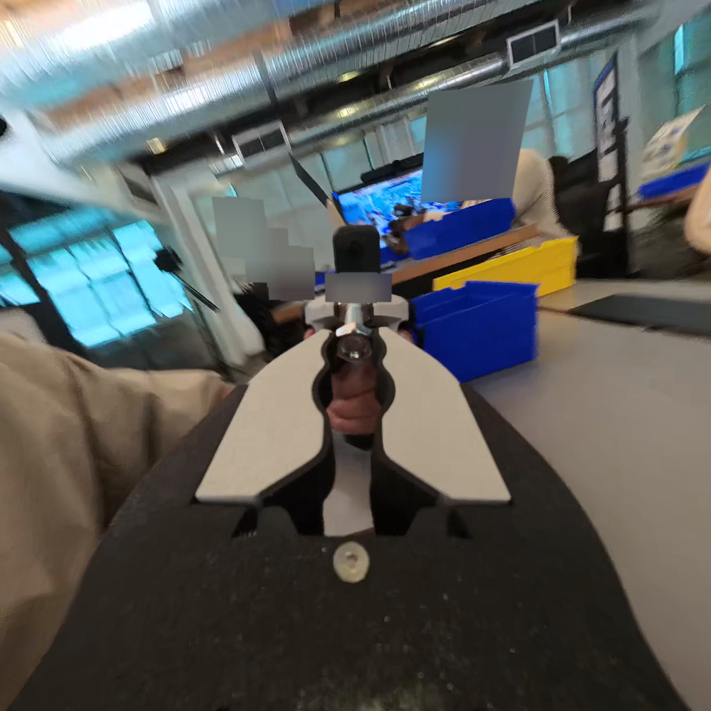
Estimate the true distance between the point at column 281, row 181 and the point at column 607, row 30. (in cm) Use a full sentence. The point at column 607, row 30 lies at a distance from the point at column 281, row 181 of about 484 centimeters.
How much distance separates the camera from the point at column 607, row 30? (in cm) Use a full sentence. The estimated depth of the point at column 607, row 30 from the camera is 394 centimeters.
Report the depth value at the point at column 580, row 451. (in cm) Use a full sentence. Seen from the camera, the point at column 580, row 451 lies at a depth of 25 centimeters.
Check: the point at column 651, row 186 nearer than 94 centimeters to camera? no
